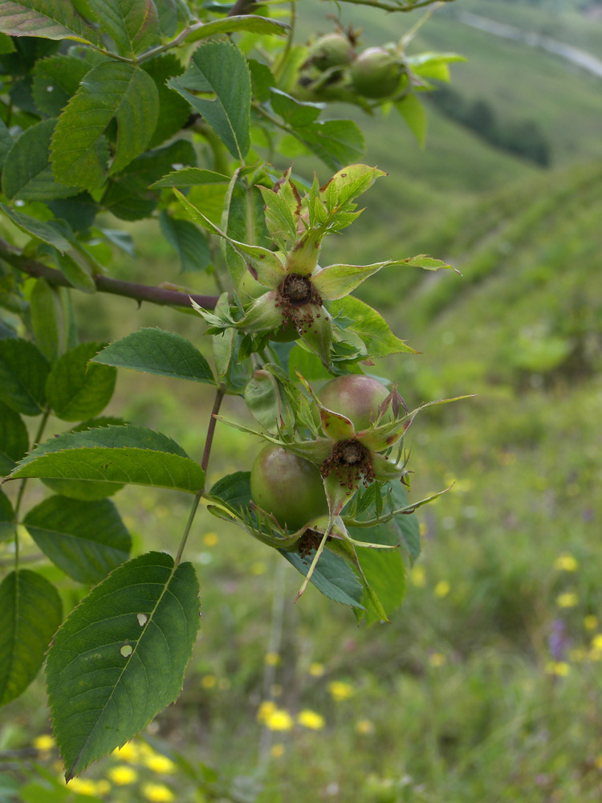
Q: How long is it, the green leaf at pixel (121, 657) in centimetres? Leave out the unit.
A: 5
Q: Longest side of the green stem at pixel (204, 466) — how long in centimetres? Leave out the unit.
A: 4
Q: What's the distance to the green stem at pixel (204, 466) from the camera position in centimetres? Leave out the unit.
A: 21
